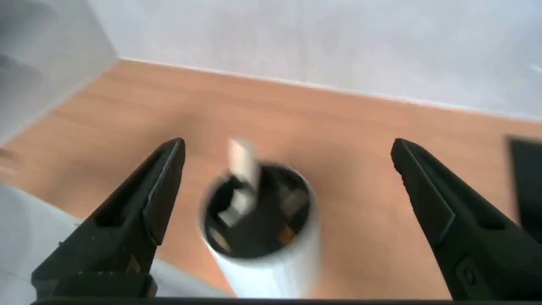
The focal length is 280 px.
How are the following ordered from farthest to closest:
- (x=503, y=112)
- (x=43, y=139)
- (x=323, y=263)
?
(x=43, y=139), (x=503, y=112), (x=323, y=263)

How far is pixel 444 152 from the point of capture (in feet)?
2.010

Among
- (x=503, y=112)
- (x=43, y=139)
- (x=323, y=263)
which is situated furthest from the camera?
(x=43, y=139)

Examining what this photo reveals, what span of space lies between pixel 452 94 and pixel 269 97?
1.544 ft

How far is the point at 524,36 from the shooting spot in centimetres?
51.3

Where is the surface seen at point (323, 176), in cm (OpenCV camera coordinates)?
(11.7, 5.1, 60.9)

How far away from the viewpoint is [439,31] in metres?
0.559

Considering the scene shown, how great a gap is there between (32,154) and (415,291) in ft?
3.400

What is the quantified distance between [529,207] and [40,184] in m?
1.101

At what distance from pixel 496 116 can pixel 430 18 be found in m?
0.297

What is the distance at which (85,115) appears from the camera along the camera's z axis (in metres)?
0.923

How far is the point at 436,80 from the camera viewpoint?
63.8 cm

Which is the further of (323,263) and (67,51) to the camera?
(67,51)

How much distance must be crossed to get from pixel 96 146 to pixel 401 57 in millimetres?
842

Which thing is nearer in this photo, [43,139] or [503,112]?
[503,112]

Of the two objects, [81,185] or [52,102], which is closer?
[81,185]

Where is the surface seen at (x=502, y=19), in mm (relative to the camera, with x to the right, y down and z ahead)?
(430, -247, 507)

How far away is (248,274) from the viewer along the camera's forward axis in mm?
338

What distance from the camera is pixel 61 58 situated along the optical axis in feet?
2.958

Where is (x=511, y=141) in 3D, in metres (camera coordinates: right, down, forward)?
(0.540, -0.028, 0.611)

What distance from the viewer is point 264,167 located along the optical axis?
0.387 m

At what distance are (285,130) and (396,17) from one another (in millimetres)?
353

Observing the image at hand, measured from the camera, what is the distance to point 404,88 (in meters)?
0.683
